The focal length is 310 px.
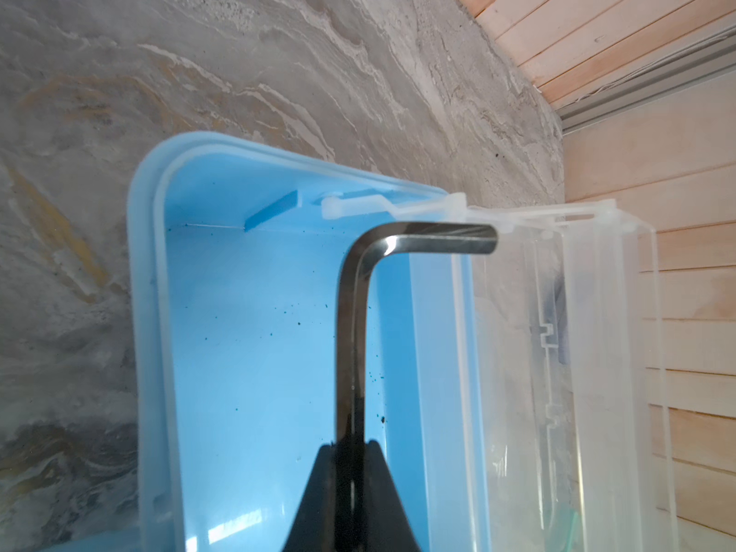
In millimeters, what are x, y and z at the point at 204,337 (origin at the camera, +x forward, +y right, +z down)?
(143, -79, 28)

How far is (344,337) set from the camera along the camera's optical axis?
8.3cm

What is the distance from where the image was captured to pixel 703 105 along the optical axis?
1.561 ft

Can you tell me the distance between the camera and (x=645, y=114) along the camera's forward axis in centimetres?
51.8

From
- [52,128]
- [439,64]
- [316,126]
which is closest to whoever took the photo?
[52,128]

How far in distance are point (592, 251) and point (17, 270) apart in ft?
0.807

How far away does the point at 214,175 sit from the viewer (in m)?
0.101

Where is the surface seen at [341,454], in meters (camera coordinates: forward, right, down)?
(0.082, -0.008, 0.045)

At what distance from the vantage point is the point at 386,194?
13.5cm

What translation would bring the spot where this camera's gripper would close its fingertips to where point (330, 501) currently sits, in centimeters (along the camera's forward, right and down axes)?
(-2.3, -0.2, -0.5)

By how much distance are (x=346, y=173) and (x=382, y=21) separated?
0.200 meters

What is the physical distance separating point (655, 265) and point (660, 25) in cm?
29.9

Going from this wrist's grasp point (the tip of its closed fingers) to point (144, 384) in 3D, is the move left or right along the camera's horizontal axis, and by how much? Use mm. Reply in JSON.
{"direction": "left", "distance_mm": 49}

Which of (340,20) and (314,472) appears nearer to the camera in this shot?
(314,472)

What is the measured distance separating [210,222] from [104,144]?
0.050 metres

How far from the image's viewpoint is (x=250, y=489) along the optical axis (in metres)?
0.152

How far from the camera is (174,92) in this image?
146 millimetres

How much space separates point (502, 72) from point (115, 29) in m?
0.405

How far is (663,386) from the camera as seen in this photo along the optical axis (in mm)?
479

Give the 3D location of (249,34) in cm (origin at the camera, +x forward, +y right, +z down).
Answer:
(17.5, -6.8, -12.7)

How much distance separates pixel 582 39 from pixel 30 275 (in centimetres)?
61.1

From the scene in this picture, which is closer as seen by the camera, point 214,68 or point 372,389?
point 214,68

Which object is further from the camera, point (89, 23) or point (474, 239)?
point (89, 23)

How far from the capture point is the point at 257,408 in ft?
0.518

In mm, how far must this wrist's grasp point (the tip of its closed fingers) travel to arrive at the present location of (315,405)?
95

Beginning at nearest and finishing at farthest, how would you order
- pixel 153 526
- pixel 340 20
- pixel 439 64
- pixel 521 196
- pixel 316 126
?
pixel 153 526
pixel 316 126
pixel 340 20
pixel 439 64
pixel 521 196

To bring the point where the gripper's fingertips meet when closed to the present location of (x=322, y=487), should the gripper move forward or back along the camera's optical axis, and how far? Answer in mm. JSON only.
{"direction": "back", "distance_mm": 20}
